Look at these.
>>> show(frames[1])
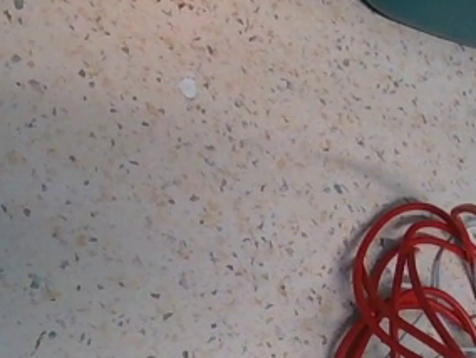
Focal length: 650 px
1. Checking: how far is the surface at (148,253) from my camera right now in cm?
around 20.8 cm
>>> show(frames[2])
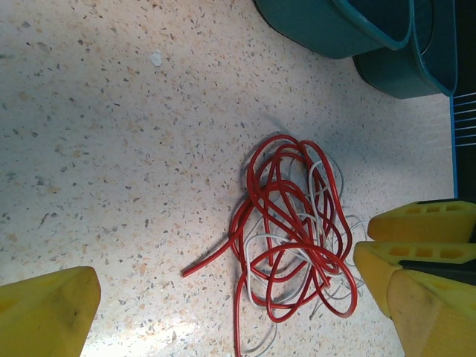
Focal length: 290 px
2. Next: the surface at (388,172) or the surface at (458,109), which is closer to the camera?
the surface at (388,172)
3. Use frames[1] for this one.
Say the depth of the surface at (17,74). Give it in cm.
around 20.1 cm
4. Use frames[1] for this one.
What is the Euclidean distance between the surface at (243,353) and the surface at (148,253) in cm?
around 4.8 cm
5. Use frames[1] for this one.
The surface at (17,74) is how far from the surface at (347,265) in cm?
around 13.9 cm
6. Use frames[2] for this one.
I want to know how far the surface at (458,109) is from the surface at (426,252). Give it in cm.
around 66.3 cm
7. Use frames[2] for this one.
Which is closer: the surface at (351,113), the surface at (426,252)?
the surface at (426,252)
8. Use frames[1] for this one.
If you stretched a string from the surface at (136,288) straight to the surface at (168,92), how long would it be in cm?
around 7.0 cm
